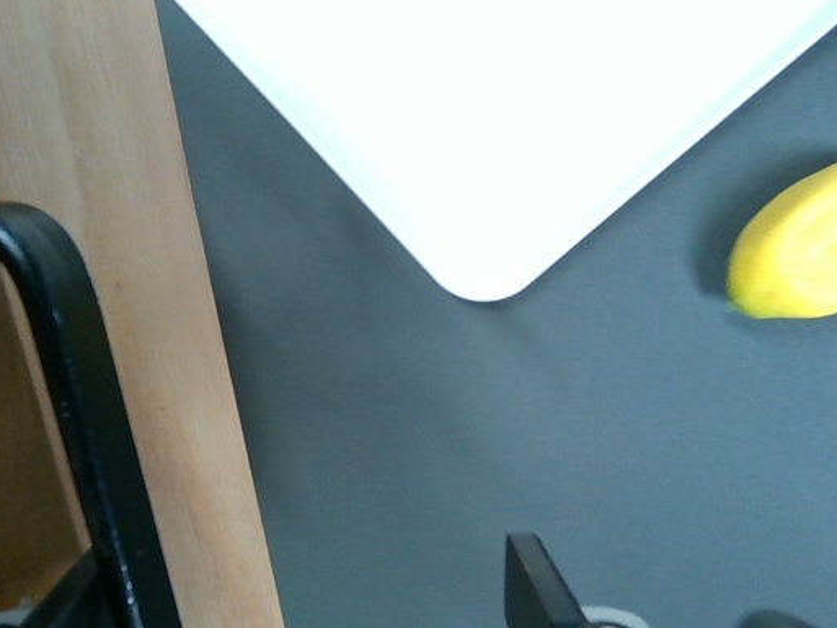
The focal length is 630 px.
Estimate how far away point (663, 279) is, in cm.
32.9
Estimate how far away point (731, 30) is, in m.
0.287
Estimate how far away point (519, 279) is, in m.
0.346
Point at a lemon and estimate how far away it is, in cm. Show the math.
Pixel: (801, 240)
Edge pixels: (797, 183), (797, 317)
Size in pixels = 317 − 183 = 134 px
True size ≈ 6.0 cm
Depth = focal length × true size / size in pixels = 630 × 6.0 / 134 = 28.2 cm
